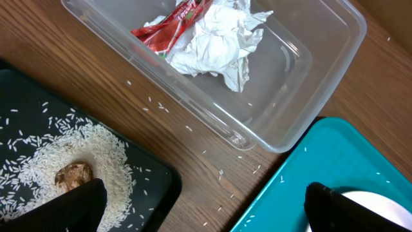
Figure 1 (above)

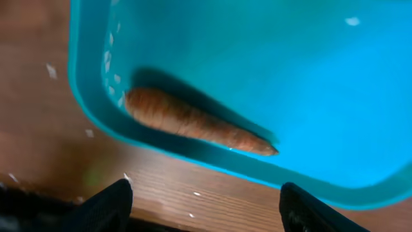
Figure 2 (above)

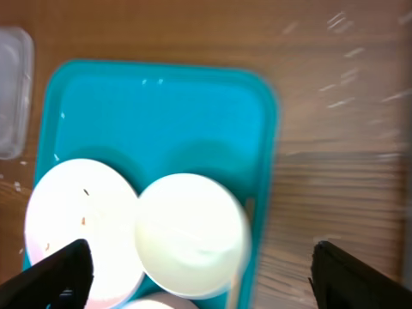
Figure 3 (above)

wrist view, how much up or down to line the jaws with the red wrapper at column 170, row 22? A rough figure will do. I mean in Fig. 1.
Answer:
up by 6 cm
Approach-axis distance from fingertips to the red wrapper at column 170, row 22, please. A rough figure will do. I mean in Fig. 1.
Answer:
19 cm
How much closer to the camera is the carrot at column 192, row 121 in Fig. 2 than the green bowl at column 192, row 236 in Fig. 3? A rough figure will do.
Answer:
15 cm
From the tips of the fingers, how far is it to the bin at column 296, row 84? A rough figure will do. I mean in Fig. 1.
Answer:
27 cm
